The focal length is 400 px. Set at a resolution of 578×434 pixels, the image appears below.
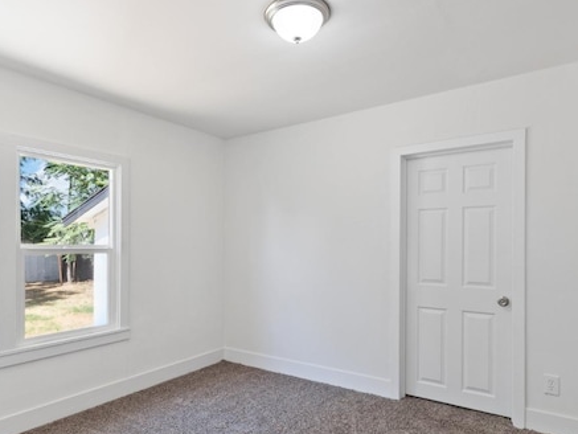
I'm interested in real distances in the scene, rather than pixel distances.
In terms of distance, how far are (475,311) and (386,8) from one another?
2265 millimetres

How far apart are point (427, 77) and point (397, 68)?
12.0 inches

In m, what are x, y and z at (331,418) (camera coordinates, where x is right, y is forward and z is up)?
(0.31, 2.93, -1.49)

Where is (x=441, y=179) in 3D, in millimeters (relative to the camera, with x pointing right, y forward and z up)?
(1220, 3341, 299)

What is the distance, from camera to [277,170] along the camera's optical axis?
4.11 metres

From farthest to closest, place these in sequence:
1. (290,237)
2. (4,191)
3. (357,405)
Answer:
(290,237) → (357,405) → (4,191)

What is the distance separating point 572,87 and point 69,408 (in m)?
4.19

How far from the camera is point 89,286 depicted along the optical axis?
10.7ft

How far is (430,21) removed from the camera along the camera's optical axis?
224 cm

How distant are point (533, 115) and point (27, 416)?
4073 mm

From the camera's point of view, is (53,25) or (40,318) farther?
(40,318)

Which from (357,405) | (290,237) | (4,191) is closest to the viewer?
(4,191)

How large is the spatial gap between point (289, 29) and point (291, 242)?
225 centimetres

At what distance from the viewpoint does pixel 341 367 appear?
3.61m

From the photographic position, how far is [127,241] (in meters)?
3.43

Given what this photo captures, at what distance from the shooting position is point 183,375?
381 centimetres

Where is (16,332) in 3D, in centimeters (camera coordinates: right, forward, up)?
(-189, 267, -80)

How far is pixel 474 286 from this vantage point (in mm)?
3168

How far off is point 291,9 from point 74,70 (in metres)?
1.64

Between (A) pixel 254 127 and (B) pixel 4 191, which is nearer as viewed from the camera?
(B) pixel 4 191

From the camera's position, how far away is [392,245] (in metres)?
3.42

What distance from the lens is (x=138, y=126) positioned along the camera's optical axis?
3.57 meters

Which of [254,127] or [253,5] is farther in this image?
[254,127]
